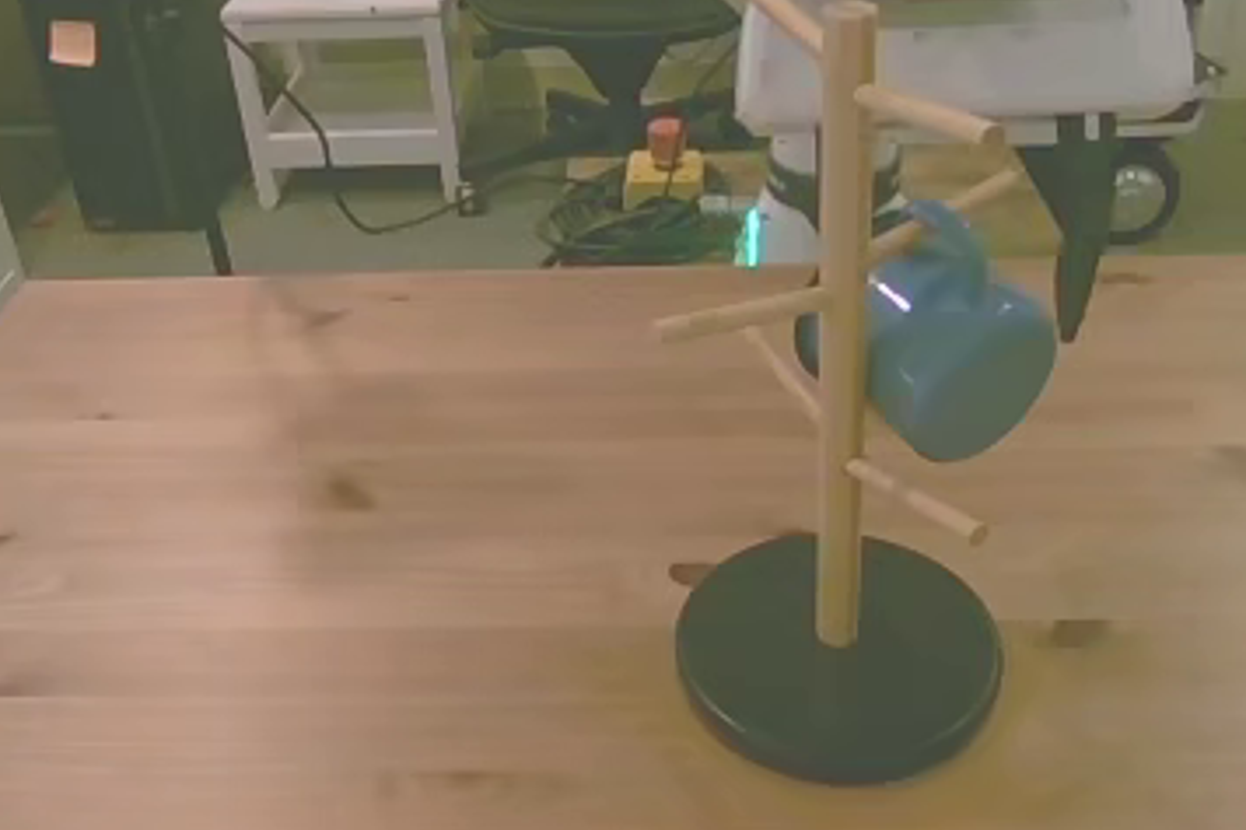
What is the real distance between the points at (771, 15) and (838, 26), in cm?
3.0
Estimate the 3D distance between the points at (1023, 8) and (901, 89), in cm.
6.5
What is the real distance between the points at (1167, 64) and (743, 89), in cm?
18.5
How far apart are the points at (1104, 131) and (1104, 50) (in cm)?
3.5
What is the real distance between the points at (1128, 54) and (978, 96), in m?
0.069
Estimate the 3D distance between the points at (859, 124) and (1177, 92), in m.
0.140
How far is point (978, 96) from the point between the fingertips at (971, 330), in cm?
10.3
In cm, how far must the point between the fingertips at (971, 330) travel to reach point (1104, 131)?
10.5
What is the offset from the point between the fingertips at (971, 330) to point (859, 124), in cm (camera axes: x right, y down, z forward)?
-5.2, -9.1, -1.3
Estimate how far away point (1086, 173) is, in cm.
60.6
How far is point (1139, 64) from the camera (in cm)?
59.9
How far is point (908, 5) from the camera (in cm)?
59.9
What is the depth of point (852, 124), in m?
0.603
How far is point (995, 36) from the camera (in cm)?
59.7
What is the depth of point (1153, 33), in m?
0.599
